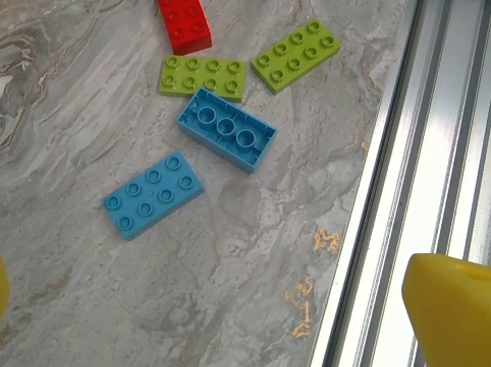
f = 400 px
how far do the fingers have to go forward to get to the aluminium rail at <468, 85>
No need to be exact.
8 in
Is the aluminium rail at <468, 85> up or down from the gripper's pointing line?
Down
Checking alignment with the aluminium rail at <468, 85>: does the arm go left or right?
Right
